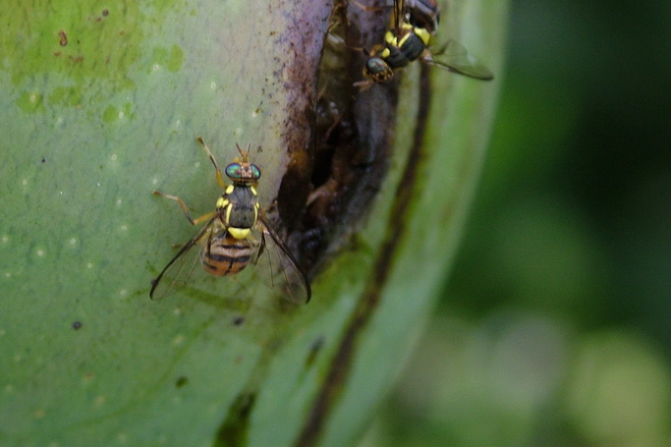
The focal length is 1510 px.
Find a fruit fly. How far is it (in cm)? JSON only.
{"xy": [233, 239], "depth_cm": 9.1}
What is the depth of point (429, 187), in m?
0.101
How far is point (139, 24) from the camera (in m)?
0.087
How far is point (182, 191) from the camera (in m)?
0.090
